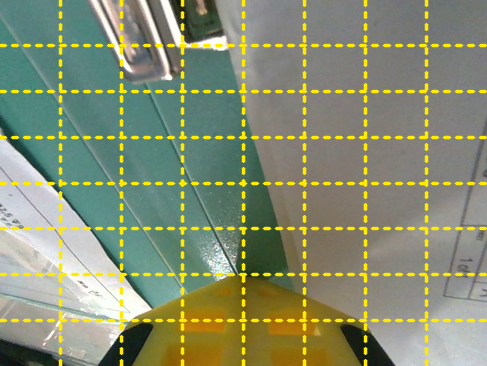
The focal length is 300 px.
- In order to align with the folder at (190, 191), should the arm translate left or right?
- left
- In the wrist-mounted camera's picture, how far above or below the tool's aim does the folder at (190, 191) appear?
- up 4.0cm
